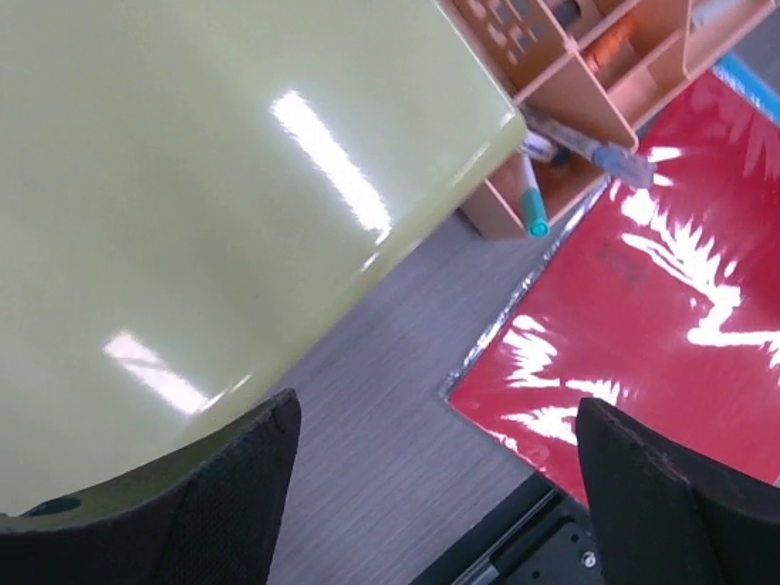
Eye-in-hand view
Prompt: For the red notebook to be deleted by the crop, which half of the frame should be trimmed off, right or left?
Response: right

Prompt: To get the red notebook closer to the gripper, should someone slide it left or right in the camera image?
Response: left

